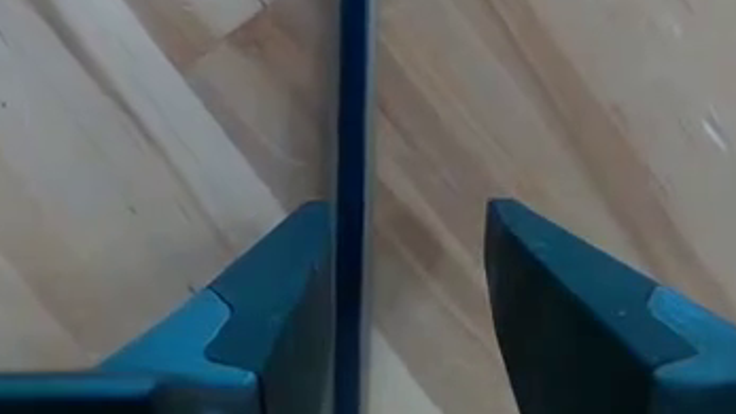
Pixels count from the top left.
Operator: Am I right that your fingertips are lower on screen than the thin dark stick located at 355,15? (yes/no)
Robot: yes
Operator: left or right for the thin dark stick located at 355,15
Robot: left
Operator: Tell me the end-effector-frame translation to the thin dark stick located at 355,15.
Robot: 0.010 meters left, 0.030 meters up, 0.015 meters forward
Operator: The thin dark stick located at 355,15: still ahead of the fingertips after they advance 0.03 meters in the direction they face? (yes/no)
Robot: no
